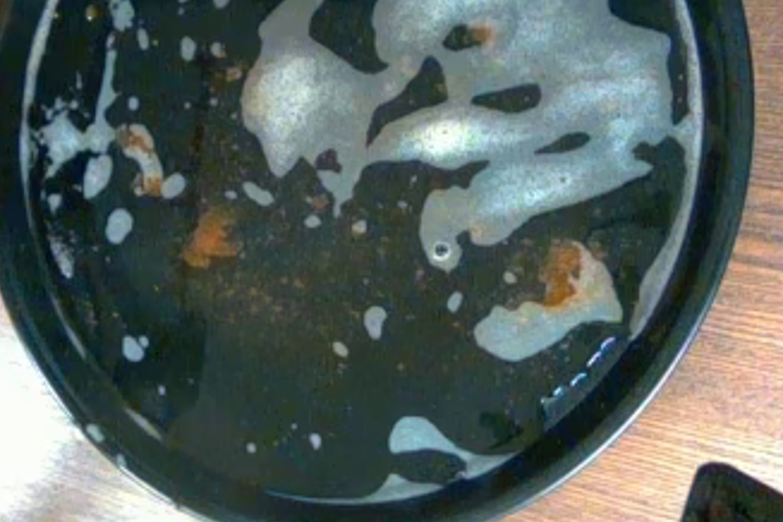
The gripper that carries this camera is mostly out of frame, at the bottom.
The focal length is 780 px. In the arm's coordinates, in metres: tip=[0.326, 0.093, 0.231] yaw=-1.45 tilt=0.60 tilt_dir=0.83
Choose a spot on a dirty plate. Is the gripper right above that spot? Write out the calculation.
Dirty plate: at (365, 113)
Where the gripper would land: (550, 314)
Error right in the picture ≈ -0.079 m
Error up in the picture ≈ 0.084 m
Picture right, in the arm's axes = (cos(yaw), sin(yaw)) = (cos(-1.45), sin(-1.45)) = (0.121, -0.993)
Picture up, in the arm's axes = (-sin(yaw), cos(yaw)) = (0.993, 0.121)
Move = error right × picture right + error up × picture up = -0.079 × (0.121, -0.993) + 0.084 × (0.993, 0.121) = (0.074, 0.089) m
New position = tip + move = (0.326, 0.093) + (0.074, 0.089) = (0.400, 0.182) m
Distance to move = √(0.074² + 0.089²) = 0.116 m
Lined up (within 0.02 m)? 0.116 ≥ 0.02, so no
